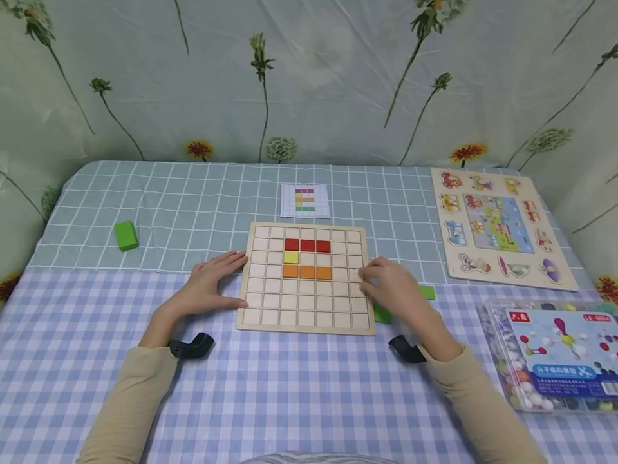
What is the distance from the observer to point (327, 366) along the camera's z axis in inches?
17.94

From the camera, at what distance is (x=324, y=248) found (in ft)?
1.846

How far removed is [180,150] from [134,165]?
109 millimetres

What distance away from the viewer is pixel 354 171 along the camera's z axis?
0.683 meters

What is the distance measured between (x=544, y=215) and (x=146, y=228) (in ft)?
2.606

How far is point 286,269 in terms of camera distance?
53.1 centimetres

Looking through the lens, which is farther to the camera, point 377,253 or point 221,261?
point 377,253

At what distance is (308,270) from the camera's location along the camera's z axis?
534 mm

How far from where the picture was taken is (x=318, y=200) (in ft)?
2.058

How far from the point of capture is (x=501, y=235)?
60.9 cm

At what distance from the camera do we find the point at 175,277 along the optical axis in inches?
20.11

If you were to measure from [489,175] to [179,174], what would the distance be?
2.255 feet

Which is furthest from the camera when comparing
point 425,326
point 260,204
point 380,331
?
point 260,204

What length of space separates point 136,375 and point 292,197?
1.381ft

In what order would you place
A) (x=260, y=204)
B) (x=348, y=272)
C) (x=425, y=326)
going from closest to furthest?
(x=425, y=326)
(x=348, y=272)
(x=260, y=204)

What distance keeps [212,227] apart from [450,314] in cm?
45.4

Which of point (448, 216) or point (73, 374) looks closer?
point (73, 374)

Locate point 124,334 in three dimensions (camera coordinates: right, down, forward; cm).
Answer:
(-28.7, 17.6, 45.2)

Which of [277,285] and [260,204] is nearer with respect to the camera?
[277,285]

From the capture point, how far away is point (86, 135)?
62.2cm

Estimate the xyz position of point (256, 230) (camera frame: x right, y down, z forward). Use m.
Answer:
(-0.101, -0.003, 0.574)

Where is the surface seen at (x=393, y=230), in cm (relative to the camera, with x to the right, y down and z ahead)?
(16.7, -0.2, 60.5)

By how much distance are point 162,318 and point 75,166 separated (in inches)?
19.50
